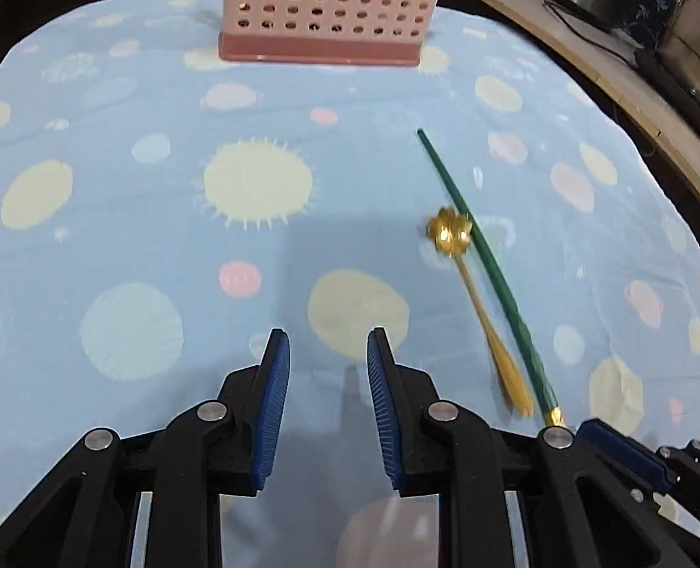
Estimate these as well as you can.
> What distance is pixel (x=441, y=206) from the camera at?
Pixel (x=441, y=206) is at a depth of 8.8 in.
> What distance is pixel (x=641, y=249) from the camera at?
Pixel (x=641, y=249) is at a depth of 10.1 in.
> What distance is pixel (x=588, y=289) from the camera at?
Pixel (x=588, y=289) is at a depth of 8.6 in.
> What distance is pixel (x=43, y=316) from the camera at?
Pixel (x=43, y=316) is at a depth of 5.4 in.
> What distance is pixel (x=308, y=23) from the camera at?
Pixel (x=308, y=23) is at a depth of 9.8 in.
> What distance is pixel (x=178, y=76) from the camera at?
Pixel (x=178, y=76) is at a depth of 9.4 in.
